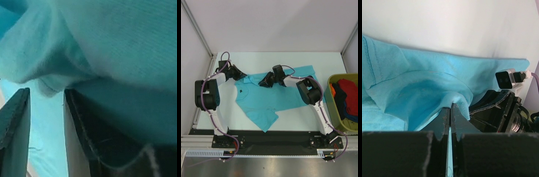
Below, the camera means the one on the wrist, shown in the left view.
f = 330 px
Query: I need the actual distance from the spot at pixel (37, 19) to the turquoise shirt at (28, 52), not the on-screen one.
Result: 1.4 centimetres.
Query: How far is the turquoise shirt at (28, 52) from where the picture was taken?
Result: 12.9 centimetres.
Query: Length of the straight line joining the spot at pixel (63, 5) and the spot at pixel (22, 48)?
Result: 3.1 centimetres.
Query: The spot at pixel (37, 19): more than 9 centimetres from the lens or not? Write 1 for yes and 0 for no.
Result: 1
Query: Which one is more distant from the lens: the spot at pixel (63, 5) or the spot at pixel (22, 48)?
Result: The spot at pixel (22, 48).
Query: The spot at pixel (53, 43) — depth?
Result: 12.1 centimetres.
